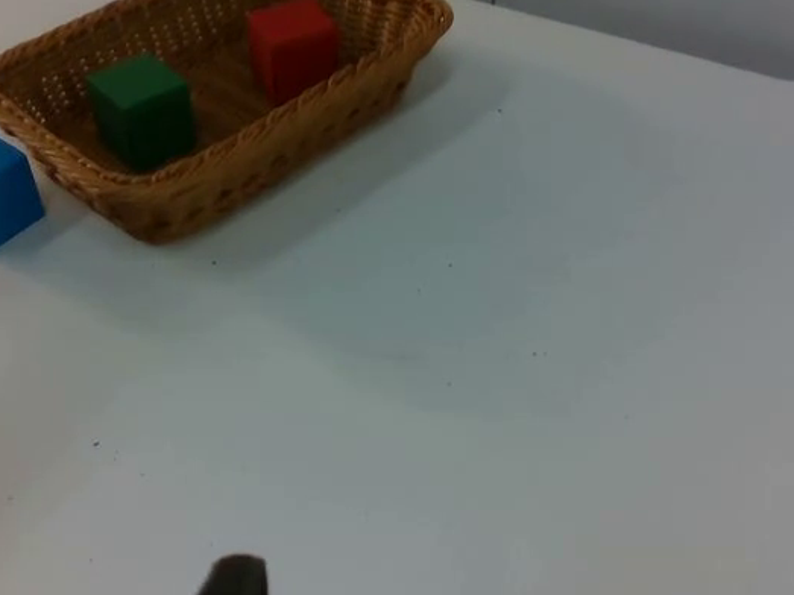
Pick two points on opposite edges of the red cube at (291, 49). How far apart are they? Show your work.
Physical size ≈ 6.2 cm
Opposite edges: (252, 61), (337, 37)
Size in pixels = √((337 − 252)² + (61 − 37)²) = 88 px
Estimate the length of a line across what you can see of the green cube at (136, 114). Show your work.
Physical size ≈ 6.6 cm
Opposite edges: (97, 125), (190, 101)
Size in pixels = √((190 − 97)² + (125 − 101)²) = 96 px
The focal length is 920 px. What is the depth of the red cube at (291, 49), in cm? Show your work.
Distance = focal length × physical size ÷ size in pixels = 920 × 6.2 ÷ 88 = 64.8 cm
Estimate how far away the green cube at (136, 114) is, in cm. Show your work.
Distance = focal length × physical size ÷ size in pixels = 920 × 6.6 ÷ 96 = 63.2 cm
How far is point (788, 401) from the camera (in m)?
0.484
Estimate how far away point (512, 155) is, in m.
0.630
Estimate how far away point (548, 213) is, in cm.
58.9
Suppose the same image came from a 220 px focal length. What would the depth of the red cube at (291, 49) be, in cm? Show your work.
Distance = focal length × physical size ÷ size in pixels = 220 × 6.2 ÷ 88 = 15.5 cm
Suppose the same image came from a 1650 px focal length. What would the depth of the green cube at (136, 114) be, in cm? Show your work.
Distance = focal length × physical size ÷ size in pixels = 1650 × 6.6 ÷ 96 = 113.4 cm
